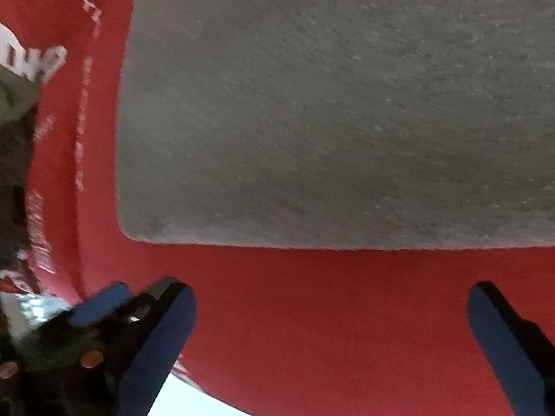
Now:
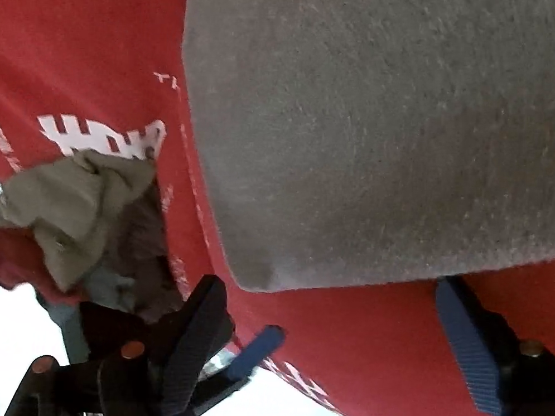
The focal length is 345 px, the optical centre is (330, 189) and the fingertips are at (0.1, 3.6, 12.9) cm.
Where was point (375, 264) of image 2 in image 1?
[284, 230]
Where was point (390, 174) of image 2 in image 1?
[318, 164]
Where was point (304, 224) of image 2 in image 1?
[219, 186]
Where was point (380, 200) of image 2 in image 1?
[304, 181]
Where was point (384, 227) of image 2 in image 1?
[302, 201]
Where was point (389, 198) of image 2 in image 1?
[313, 181]
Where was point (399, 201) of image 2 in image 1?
[322, 185]
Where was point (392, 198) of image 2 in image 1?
[316, 182]
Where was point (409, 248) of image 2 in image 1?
[320, 223]
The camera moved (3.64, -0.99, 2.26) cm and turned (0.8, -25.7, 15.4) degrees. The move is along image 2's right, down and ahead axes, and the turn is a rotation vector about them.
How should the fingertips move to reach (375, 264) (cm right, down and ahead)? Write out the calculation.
Match in image 1: (284, 230)
Lens distortion: small
With the camera's turn undone = (284, 230) rotated by (-0.8, 25.7, -15.4) degrees = (455, 227)
Disparity in x = 455 - 375 = 80 px
Pixels from centre = 455 - 330 = 125 px
Depth = (focal length * move right - pixels from centre * move ahead) / disparity = (345 * 3.64 - 125 * 2.26) / 80 = (1255.8 - 282.5) / 80 = 973.3 / 80 = 12.2 cm
Right of the camera = (x - centre x) * depth / focal length = (375 - 330) * 12.2 / 345 = 1.6 cm
Down from the camera = (y - centre y) * depth / focal length = (264 - 189) * 12.2 / 345 = 2.7 cm
From the fingertips = (right, down, depth) - fingertips = (1.6, 2.7, 12.2) - (0.1, 3.6, 12.9) = (1.5, -0.9, -0.7) cm
Would the fingertips close on that exact spot? maybe
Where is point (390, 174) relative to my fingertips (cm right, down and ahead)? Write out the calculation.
Match in image 1: (318, 164)
Lens distortion: small
With the camera's turn undone = (318, 164) rotated by (-0.8, 25.7, -15.4) degrees = (473, 149)
Disparity in x = 473 - 390 = 83 px
Pixels from centre = 473 - 330 = 143 px
Depth = (focal length * move right - pixels from centre * move ahead) / disparity = (345 * 3.64 - 143 * 2.26) / 83 = (1255.8 - 323.18) / 83 = 932.62 / 83 = 11.2 cm
Right of the camera = (x - centre x) * depth / focal length = (390 - 330) * 11.2 / 345 = 1.9 cm
Down from the camera = (y - centre y) * depth / focal length = (174 - 189) * 11.2 / 345 = -0.5 cm
From the fingertips = (right, down, depth) - fingertips = (1.9, -0.5, 11.2) - (0.1, 3.6, 12.9) = (1.8, -4.1, -1.7) cm
Would the fingertips close on that exact spot? no
